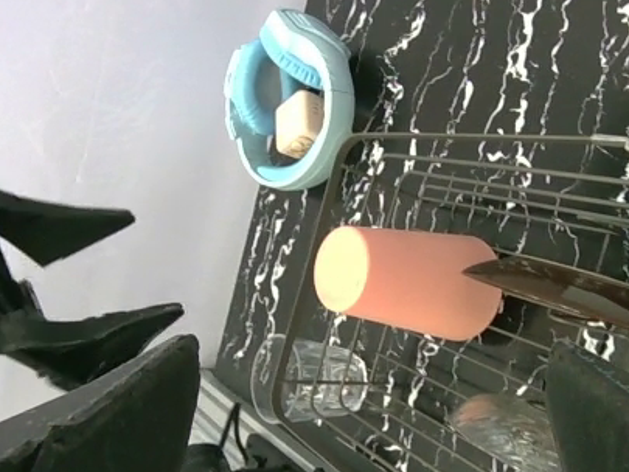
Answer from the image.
<question>Say the depth of the spot at [379, 278].</question>
<answer>Roughly 40 centimeters</answer>
<question>depth of the spot at [16, 22]</question>
<answer>Roughly 74 centimeters</answer>
<question>Roughly how much farther back than the spot at [404, 334] is the spot at [211, 72]?</question>
<answer>Roughly 30 centimeters</answer>
<question>Let me know the depth of the spot at [84, 174].</question>
<answer>Roughly 80 centimeters</answer>
<question>What is the depth value of the spot at [446, 429]?</question>
<answer>Roughly 49 centimeters</answer>
<question>Say the depth of the spot at [337, 213].</question>
<answer>Roughly 70 centimeters</answer>
<question>Please compute the straight-line distance between the spot at [337, 213] and the spot at [379, 278].</question>
<answer>Roughly 30 centimeters</answer>
<question>I want to know how far the spot at [16, 22] is from the spot at [211, 72].</question>
<answer>Roughly 24 centimeters</answer>
